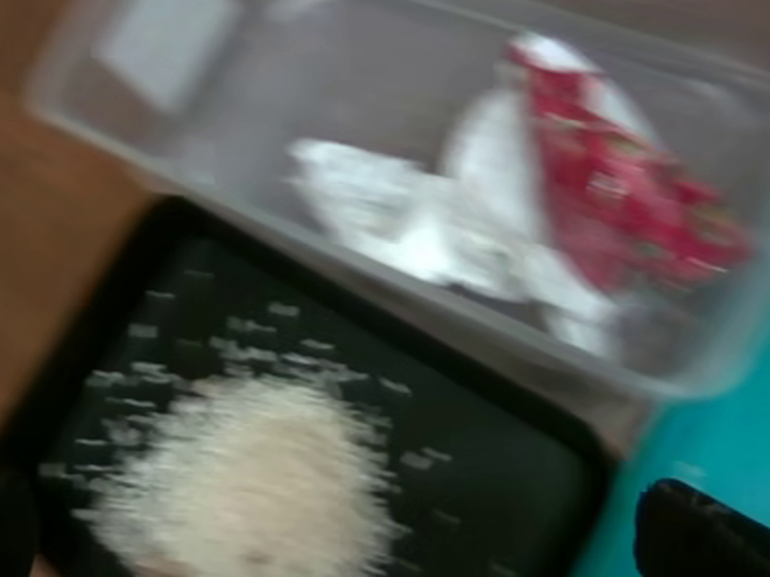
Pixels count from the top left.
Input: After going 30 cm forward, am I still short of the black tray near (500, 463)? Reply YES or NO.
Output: NO
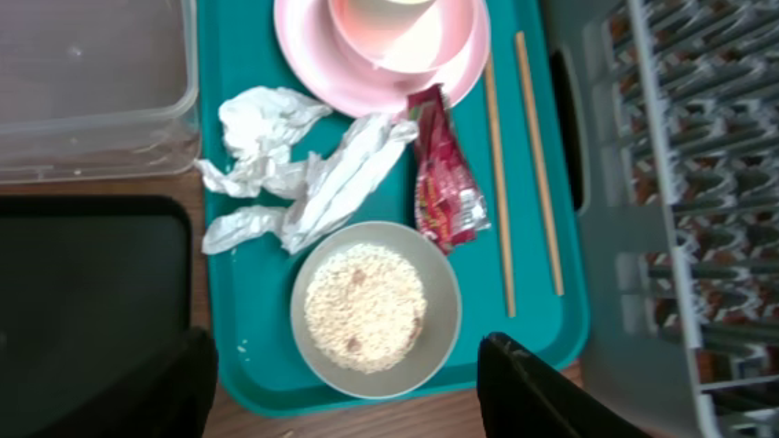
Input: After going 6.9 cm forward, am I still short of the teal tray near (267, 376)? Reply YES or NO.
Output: YES
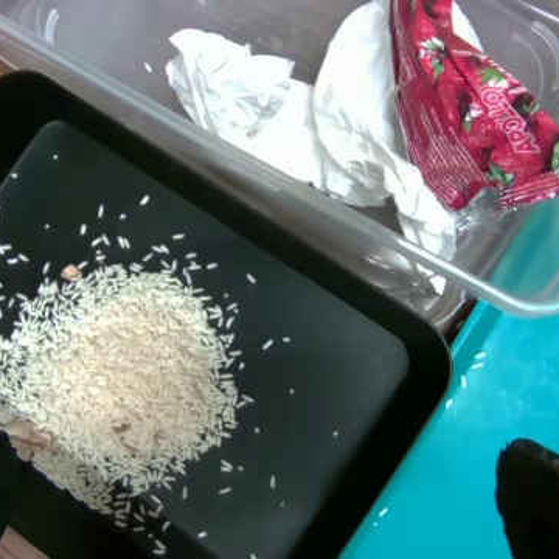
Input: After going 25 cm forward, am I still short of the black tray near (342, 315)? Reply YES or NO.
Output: NO
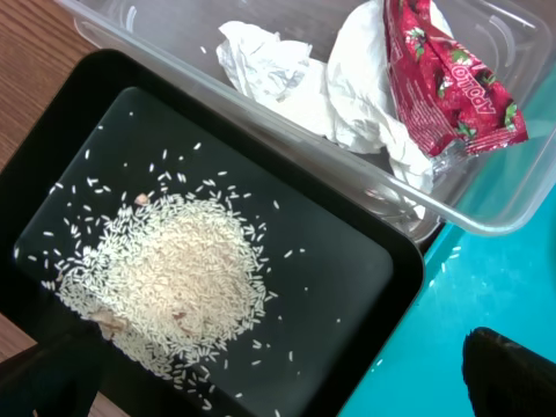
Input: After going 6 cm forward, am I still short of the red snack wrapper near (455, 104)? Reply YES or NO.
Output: YES
